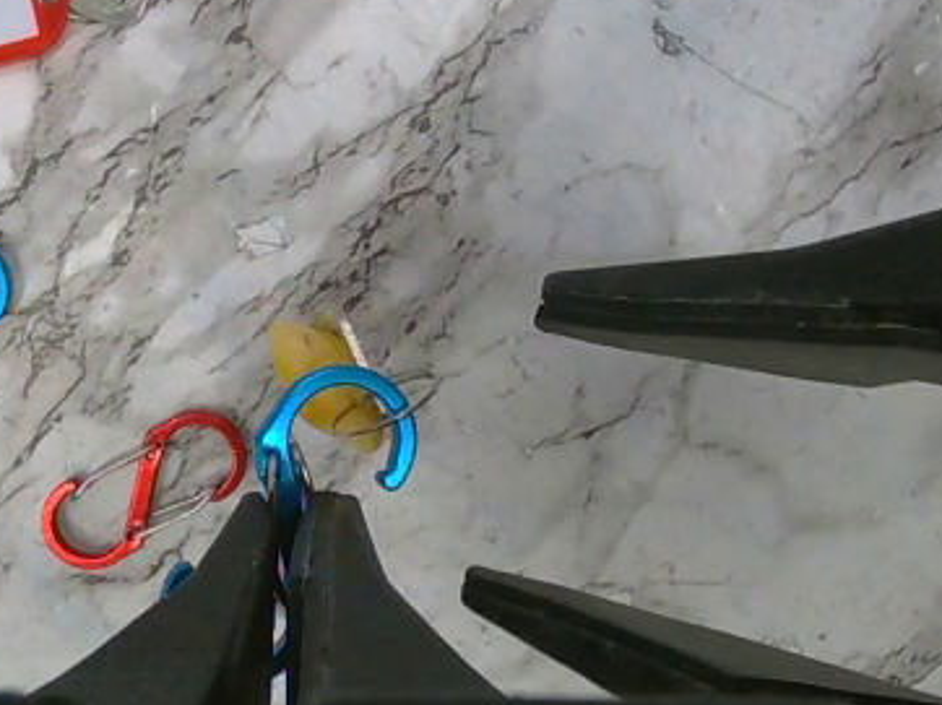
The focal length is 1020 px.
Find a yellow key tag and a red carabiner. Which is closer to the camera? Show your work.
Yellow key tag: at (344, 414), depth ≈ 16.1 cm
Red carabiner: at (141, 518), depth ≈ 23.5 cm
Comparison: 16.1 < 23.5
Closer: yellow key tag
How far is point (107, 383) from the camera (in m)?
0.232
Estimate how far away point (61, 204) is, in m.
0.224
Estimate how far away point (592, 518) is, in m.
0.245
